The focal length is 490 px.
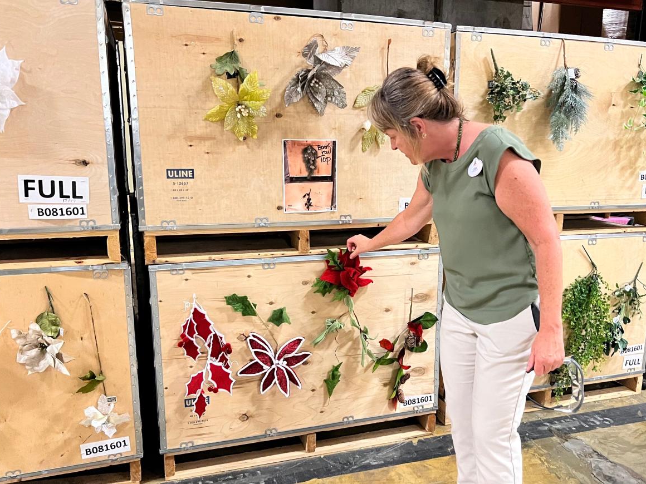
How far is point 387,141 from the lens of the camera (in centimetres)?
209

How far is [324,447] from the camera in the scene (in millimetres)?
2315

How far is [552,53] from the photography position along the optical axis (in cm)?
226

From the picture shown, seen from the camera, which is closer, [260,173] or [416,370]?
[260,173]

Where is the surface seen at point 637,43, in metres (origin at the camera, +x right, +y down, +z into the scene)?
(1.55, -0.98, 2.41)

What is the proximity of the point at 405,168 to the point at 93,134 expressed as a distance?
49.7 inches

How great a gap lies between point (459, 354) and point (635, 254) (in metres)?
1.65

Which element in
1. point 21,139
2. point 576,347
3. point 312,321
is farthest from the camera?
point 576,347

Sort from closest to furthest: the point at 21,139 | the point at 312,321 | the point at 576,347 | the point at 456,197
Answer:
1. the point at 456,197
2. the point at 21,139
3. the point at 312,321
4. the point at 576,347

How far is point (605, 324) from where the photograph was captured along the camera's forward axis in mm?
2583

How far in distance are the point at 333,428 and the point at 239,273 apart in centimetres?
87

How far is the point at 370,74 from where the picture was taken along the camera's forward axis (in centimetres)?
203

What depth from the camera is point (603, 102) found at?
239 centimetres

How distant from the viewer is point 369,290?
2.19 m

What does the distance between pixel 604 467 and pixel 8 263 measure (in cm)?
263

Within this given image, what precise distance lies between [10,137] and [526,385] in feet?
6.20

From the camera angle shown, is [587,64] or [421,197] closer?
[421,197]

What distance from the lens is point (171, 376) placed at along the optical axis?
202 centimetres

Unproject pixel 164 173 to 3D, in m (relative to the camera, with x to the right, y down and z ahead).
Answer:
(-0.61, -0.26, 1.87)

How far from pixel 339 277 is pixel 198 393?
30.2 inches

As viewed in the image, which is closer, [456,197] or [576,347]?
[456,197]

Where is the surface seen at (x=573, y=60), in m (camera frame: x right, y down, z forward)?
(1.18, -0.85, 2.30)

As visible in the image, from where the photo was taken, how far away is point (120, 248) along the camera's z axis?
6.63 ft
